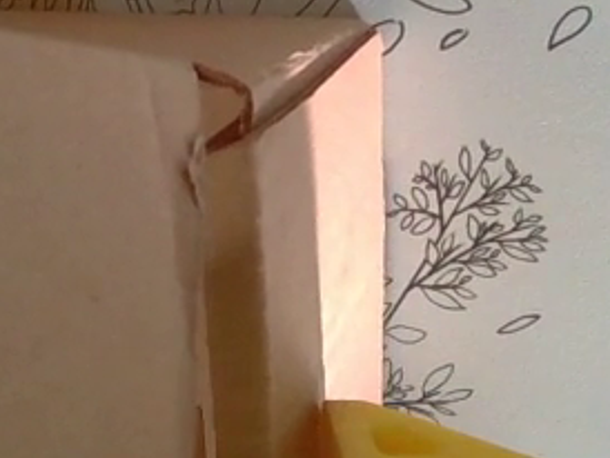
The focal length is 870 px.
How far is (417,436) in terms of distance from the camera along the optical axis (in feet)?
0.278

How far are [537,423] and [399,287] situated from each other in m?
0.025

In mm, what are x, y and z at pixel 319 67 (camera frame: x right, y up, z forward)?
(1, 17, 91)

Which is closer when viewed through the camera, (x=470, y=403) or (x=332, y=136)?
(x=332, y=136)

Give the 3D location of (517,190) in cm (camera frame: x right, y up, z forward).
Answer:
(2.5, 0.5, 10.6)

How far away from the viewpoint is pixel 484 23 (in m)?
0.099

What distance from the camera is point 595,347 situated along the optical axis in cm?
11.3

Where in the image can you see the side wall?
(290,294)

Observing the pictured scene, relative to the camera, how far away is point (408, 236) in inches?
4.49

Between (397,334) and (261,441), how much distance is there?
38 millimetres

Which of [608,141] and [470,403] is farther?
[470,403]

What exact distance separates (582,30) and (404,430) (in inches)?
1.85

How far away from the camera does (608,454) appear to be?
0.119 m

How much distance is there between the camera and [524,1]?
96 mm

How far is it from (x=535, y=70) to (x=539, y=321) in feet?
0.108

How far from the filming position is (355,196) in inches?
4.04

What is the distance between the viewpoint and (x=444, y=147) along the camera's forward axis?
107 mm
